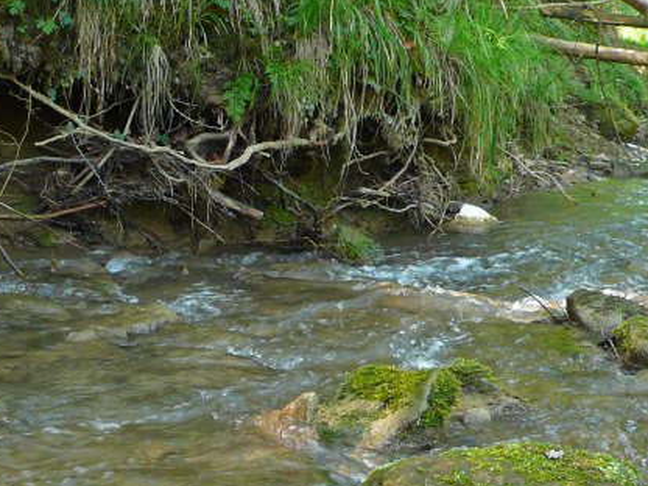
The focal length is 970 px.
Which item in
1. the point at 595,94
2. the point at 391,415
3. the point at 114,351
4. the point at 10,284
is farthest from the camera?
the point at 595,94

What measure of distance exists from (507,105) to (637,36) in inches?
504

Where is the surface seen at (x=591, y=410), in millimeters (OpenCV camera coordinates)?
(1089, 687, 4087)

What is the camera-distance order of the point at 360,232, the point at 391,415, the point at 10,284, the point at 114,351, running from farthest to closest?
1. the point at 360,232
2. the point at 10,284
3. the point at 114,351
4. the point at 391,415

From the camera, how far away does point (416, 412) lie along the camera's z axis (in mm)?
3716

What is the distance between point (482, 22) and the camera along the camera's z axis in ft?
23.3

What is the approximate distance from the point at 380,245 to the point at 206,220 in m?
1.30

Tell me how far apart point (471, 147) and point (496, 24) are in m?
1.01

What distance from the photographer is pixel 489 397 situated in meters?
4.03

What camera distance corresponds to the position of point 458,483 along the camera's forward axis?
279cm

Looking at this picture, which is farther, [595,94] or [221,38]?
[595,94]

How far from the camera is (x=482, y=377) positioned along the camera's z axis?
13.5 ft

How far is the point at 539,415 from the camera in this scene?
13.2 feet

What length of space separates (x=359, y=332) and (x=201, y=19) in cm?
231

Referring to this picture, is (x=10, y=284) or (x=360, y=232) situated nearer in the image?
(x=10, y=284)

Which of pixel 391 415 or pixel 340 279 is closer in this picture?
pixel 391 415

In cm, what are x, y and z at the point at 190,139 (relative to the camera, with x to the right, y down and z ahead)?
(-82, -64, 596)

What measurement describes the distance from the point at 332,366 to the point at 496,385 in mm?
759

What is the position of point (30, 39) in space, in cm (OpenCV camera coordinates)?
(-171, -119, 553)

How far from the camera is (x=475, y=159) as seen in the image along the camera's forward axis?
7145 mm

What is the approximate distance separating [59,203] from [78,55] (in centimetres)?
97

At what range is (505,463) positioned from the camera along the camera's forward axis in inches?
114

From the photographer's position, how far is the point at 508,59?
702 cm
